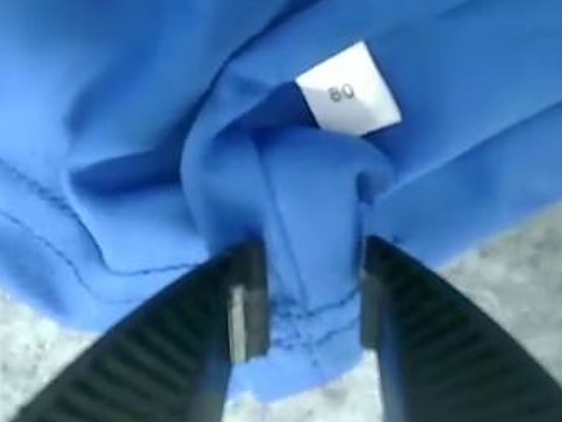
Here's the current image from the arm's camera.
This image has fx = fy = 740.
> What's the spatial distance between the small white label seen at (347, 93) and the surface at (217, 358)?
Approx. 4.8 centimeters.
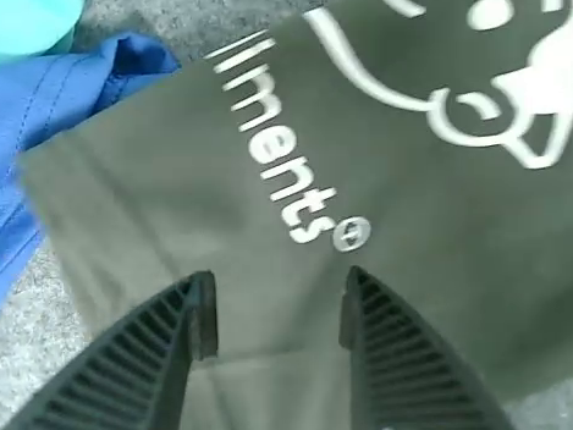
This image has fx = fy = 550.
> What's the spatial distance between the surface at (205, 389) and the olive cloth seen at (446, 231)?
Approx. 10.5 centimeters.
